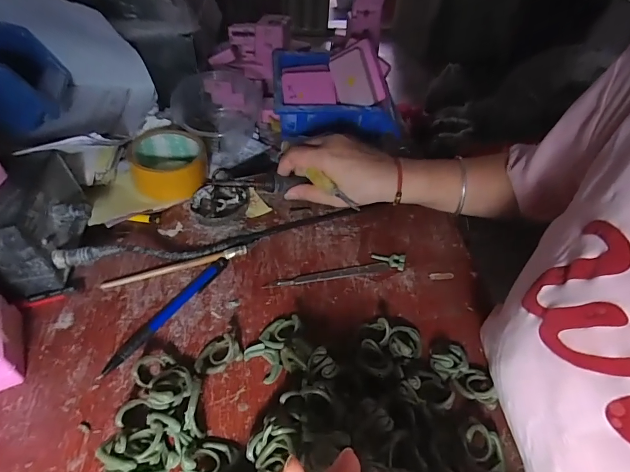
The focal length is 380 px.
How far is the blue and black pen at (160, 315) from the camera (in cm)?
34.4
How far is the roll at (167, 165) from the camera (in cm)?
46.7
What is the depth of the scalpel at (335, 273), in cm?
38.6
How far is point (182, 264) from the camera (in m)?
0.371
